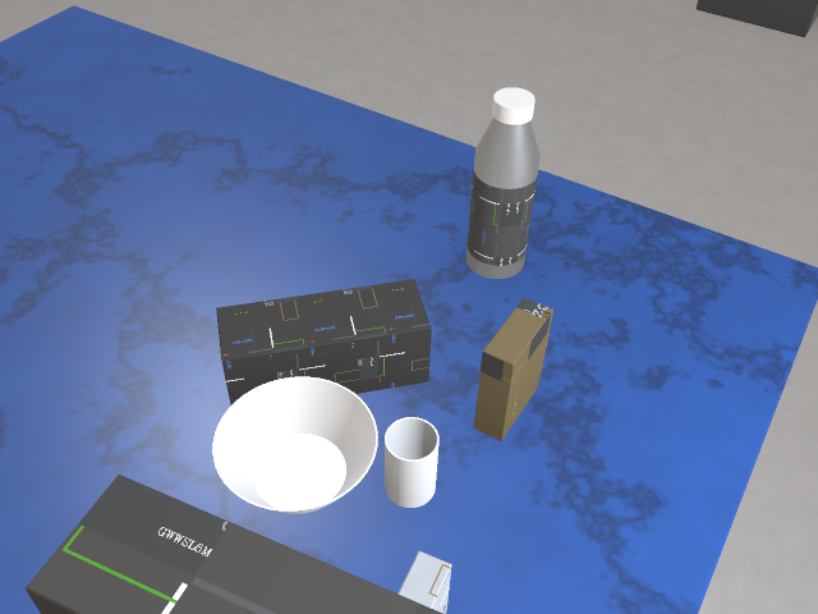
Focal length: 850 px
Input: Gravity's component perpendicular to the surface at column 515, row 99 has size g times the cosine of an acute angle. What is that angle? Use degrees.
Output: 0°
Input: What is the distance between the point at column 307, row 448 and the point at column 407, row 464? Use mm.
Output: 93 mm
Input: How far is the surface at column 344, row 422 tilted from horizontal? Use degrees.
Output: 60°
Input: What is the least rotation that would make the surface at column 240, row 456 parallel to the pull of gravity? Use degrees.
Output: 30°
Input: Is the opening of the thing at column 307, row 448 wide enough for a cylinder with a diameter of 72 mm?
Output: yes
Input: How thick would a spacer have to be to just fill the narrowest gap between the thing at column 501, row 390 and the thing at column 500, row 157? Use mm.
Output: 105 mm
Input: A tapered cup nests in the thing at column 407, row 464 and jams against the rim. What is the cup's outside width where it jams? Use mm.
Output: 31 mm
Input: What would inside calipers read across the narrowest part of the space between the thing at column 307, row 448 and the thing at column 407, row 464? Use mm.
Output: 5 mm
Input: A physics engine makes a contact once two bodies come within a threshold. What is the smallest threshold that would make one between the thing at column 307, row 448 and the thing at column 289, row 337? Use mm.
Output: 6 mm
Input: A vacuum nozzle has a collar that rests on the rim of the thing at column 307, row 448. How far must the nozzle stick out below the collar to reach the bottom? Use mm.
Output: 36 mm
